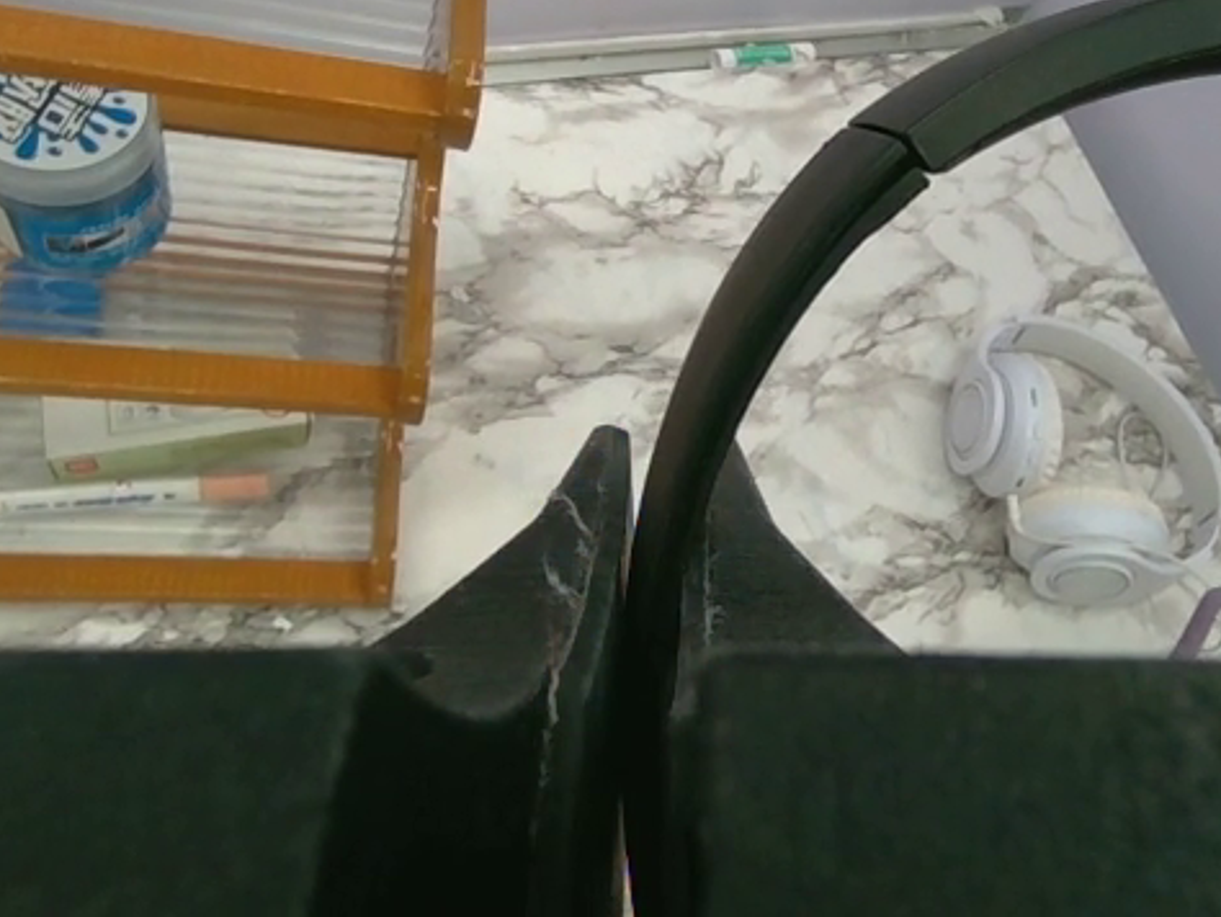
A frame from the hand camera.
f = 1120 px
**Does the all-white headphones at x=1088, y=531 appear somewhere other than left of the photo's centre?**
Yes.

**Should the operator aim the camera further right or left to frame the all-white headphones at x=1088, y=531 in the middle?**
Right.

